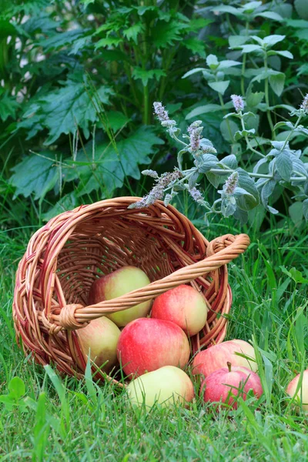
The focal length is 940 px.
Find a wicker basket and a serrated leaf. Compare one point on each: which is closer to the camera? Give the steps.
Wicker basket: at (105, 252), depth ≈ 110.8 cm
Serrated leaf: at (71, 109), depth ≈ 135.3 cm
Depths: 110.8 < 135.3
Closer: wicker basket
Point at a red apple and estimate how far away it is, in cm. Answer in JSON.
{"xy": [152, 346], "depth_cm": 96.2}
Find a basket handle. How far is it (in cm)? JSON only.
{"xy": [155, 288], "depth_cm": 92.2}
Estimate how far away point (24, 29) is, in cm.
149.2
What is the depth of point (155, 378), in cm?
92.2
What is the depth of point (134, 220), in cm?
106.3
